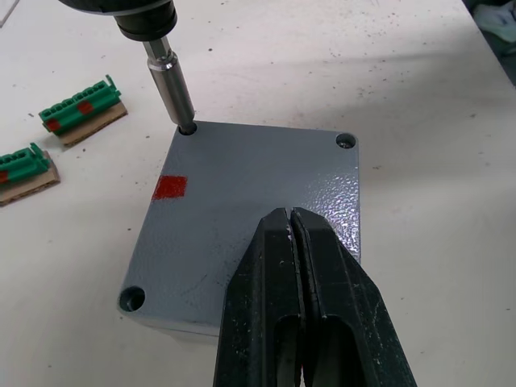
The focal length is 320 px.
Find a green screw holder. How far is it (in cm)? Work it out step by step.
Pixel: (99, 97)
Edges: (44, 126), (115, 87)
Size in pixels = √((115 - 44)² + (126 - 87)²) = 81 px
Physical size ≈ 4.8 cm
Distance from the camera = focal length · physical size / size in pixels = 320 · 4.8 / 81 = 19.0 cm
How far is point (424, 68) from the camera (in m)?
0.223
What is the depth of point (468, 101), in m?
0.208
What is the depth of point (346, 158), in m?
0.114
